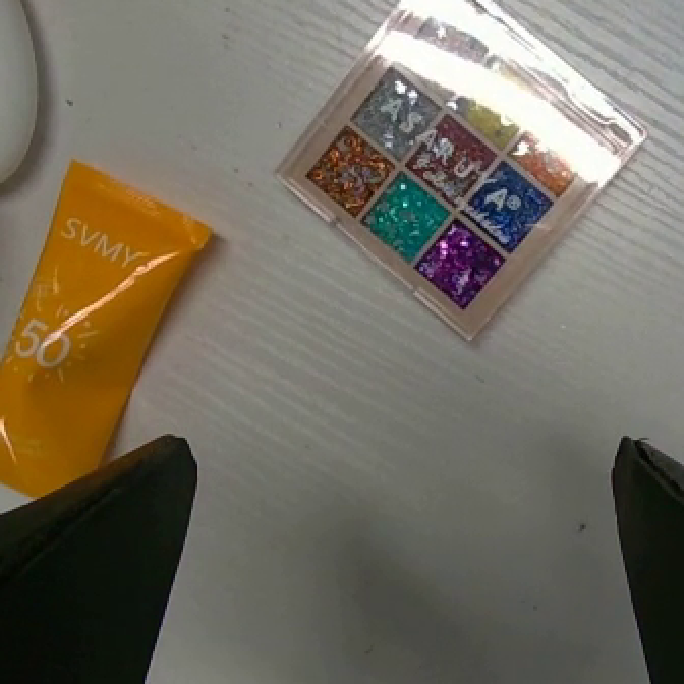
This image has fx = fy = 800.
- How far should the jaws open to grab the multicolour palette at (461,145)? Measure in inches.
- 2.8in
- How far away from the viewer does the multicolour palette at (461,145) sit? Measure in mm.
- 212mm
